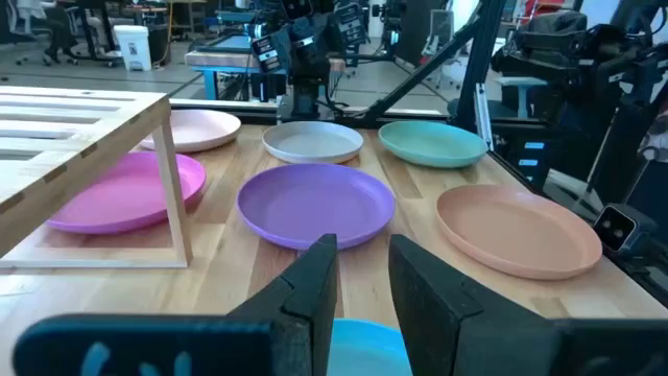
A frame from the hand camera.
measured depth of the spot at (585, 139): 795 millimeters
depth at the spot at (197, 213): 425 millimeters
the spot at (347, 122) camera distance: 751 millimeters
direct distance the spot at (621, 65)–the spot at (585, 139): 238 millimeters
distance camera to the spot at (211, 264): 345 millimeters
